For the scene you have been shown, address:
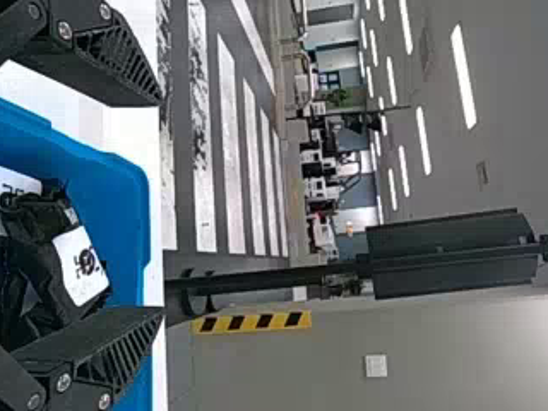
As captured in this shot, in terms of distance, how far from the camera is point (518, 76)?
124.00 inches

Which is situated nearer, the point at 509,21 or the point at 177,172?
the point at 177,172

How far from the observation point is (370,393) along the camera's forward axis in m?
2.206

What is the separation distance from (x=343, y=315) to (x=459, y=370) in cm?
74.3

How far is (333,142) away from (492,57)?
410.6 cm

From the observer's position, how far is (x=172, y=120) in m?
2.549

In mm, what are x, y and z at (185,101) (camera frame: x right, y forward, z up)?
(-652, 2803, 772)

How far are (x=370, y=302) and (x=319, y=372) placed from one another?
0.574m

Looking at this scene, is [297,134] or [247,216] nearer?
[247,216]

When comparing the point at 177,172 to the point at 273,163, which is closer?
the point at 177,172

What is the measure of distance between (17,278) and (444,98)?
585.8 cm

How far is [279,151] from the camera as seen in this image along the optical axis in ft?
22.662

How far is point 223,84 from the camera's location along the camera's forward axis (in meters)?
3.796

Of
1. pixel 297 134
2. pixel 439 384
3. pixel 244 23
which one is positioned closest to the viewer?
pixel 439 384

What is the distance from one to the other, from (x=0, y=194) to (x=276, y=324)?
7.278 ft

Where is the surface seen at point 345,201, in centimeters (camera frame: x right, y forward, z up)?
(147.4, 762.4, 8.9)

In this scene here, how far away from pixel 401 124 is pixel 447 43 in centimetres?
208.7

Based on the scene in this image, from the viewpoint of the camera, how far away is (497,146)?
3.694 m

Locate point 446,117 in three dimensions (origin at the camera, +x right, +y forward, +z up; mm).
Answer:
(2500, 5235, 1283)

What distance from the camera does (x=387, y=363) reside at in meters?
2.211

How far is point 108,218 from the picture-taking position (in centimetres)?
46.5

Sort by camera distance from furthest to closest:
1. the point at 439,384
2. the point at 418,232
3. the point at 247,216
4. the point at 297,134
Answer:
the point at 297,134 → the point at 247,216 → the point at 439,384 → the point at 418,232

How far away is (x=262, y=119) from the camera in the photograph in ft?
18.292
